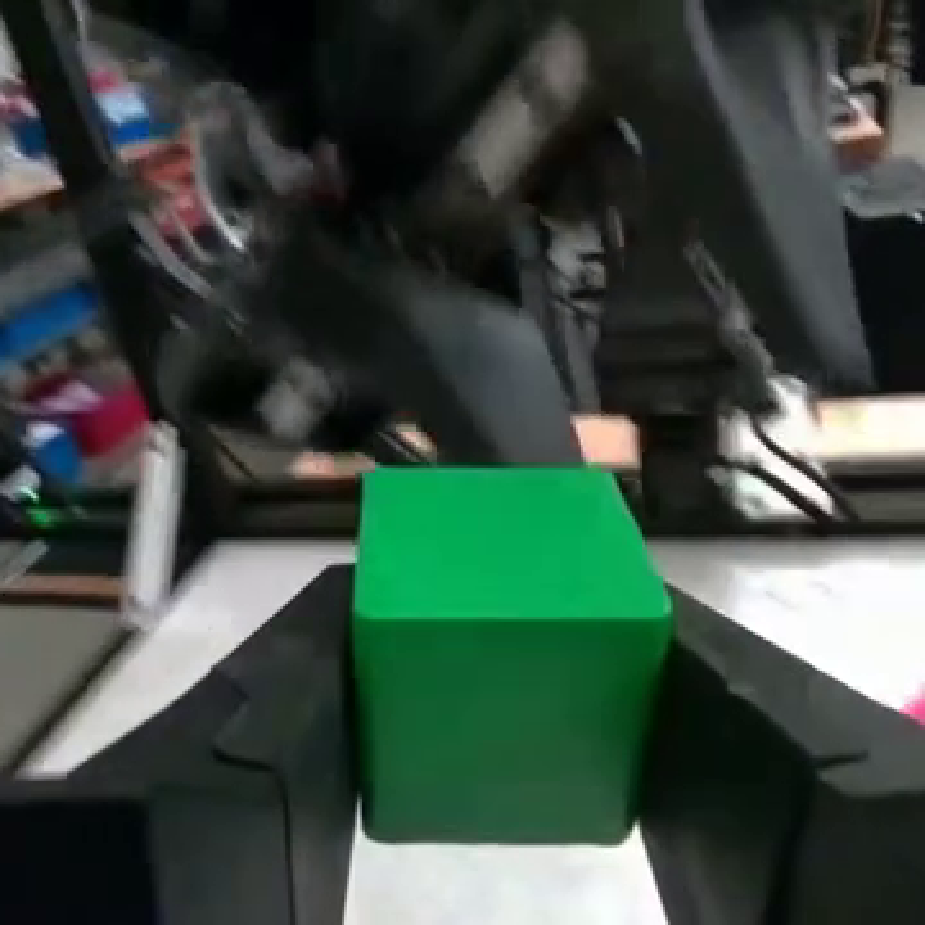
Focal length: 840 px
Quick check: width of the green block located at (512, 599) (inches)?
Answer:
1.2 in, roughly.
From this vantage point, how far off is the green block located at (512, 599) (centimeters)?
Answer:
Estimated at 8.0 cm.
